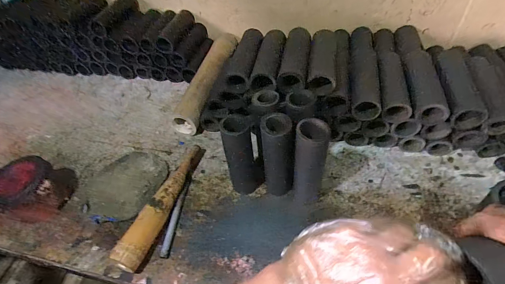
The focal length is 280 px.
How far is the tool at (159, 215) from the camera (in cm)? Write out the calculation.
Edges: (202, 148), (119, 267)
True size across the view ≈ 28.7 cm
Apparent size = √((202 − 119)² + (267 − 148)²) = 145 px
Depth = focal length × true size ÷ apparent size = 280 × 28.7 ÷ 145 = 55.4 cm
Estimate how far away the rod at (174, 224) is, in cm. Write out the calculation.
Edges: (186, 183), (163, 258)
True size across the view ≈ 15.3 cm
Apparent size = √((186 − 163)² + (258 − 183)²) = 78 px
Depth = focal length × true size ÷ apparent size = 280 × 15.3 ÷ 78 = 54.9 cm
